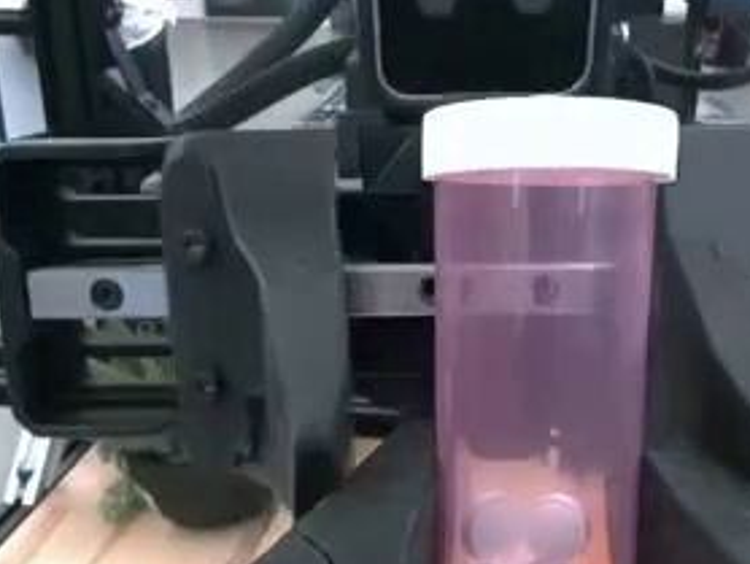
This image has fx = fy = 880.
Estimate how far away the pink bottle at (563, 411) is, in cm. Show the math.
Actual size ~ 2.1 cm
Edges: (438, 411), (643, 411)
Apparent size = 643 - 438 = 205 px
Distance from the camera = focal length * actual size / apparent size = 880 * 2.1 / 205 = 9.0 cm
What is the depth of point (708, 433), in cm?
10.2
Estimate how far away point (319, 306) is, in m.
0.11
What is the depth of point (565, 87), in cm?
17.7
